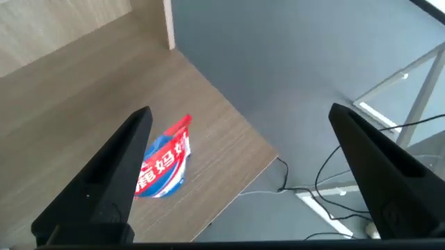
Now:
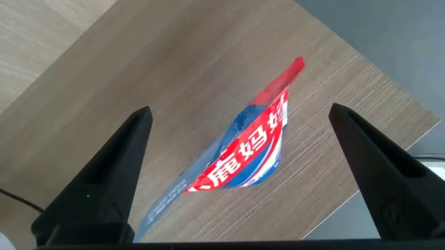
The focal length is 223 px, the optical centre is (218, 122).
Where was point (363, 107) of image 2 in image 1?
[239, 145]
